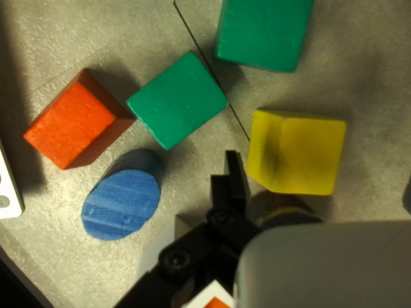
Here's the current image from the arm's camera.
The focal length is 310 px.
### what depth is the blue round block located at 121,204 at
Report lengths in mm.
151

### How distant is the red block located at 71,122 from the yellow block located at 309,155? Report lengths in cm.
12.2

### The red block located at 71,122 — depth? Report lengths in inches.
5.9

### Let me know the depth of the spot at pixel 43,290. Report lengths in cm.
20.5

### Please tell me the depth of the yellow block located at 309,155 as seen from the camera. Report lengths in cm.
15.9

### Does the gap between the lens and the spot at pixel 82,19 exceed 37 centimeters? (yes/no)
No

